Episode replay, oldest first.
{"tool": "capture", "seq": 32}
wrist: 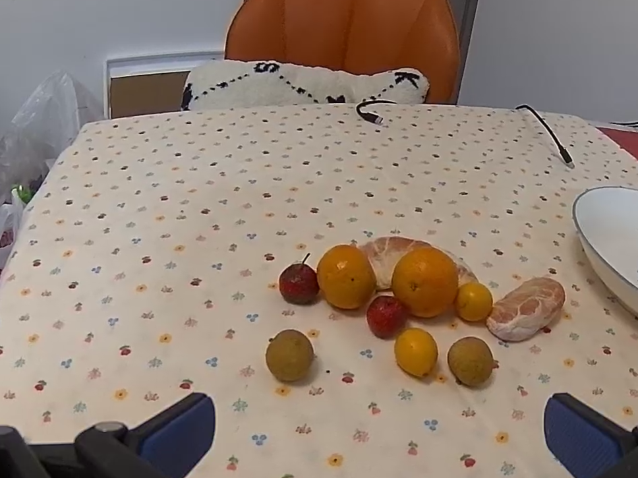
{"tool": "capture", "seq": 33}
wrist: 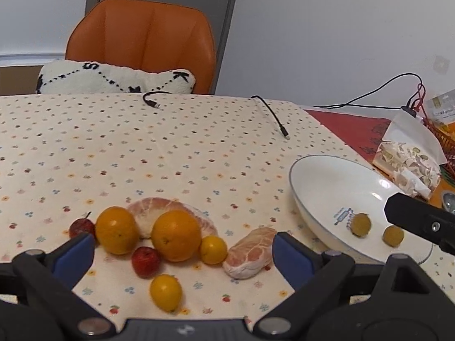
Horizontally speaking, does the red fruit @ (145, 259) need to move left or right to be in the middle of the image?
Right

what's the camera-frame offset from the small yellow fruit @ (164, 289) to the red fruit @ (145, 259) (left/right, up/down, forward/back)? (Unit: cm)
Left by 1.5 cm, then up by 1.6 cm, then forward by 2.1 cm

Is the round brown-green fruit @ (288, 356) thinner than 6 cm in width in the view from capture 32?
Yes

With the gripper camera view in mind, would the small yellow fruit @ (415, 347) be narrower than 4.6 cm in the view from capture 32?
Yes

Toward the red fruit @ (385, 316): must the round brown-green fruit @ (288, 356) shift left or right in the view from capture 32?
Right

